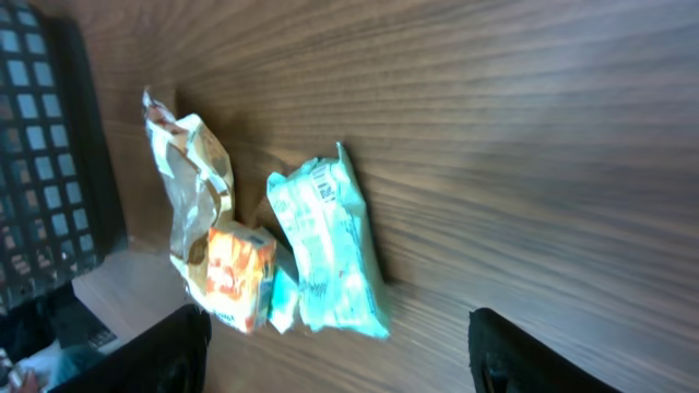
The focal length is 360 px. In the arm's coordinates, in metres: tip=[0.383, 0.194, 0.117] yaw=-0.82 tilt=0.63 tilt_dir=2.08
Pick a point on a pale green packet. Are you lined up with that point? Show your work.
Pale green packet: at (317, 201)
Where the gripper would land, going straight down: (480, 208)
Offset right in the picture ~ -0.101 m
Offset up in the picture ~ -0.010 m
Picture right, in the arm's axes = (cos(yaw), sin(yaw)) = (cos(-0.82), sin(-0.82)) = (0.682, -0.731)
Picture up, in the arm's axes = (-sin(yaw), cos(yaw)) = (0.731, 0.682)
Move = offset right * picture right + offset up * picture up = -0.101 * (0.682, -0.731) + (-0.010) * (0.731, 0.682) = (-0.076, 0.067) m
New position = tip + move = (0.383, 0.194) + (-0.076, 0.067) = (0.307, 0.261) m
Distance to move = sqrt((-0.076)**2 + 0.067**2) = 0.101 m
Lined up (within 0.02 m)? 0.101 >= 0.02, so no
